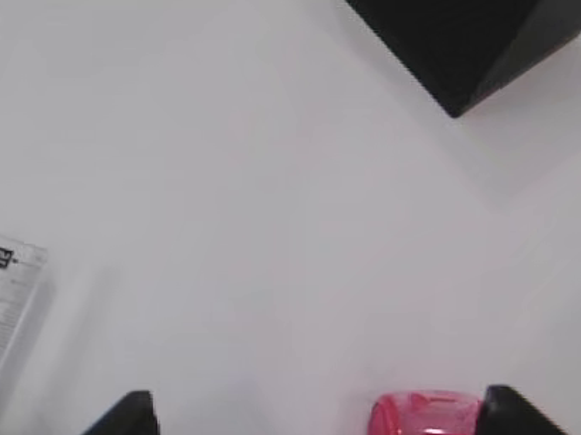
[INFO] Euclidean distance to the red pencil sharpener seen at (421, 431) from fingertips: 6 cm
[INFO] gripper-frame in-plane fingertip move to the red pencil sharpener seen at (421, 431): 3 cm right, 4 cm down
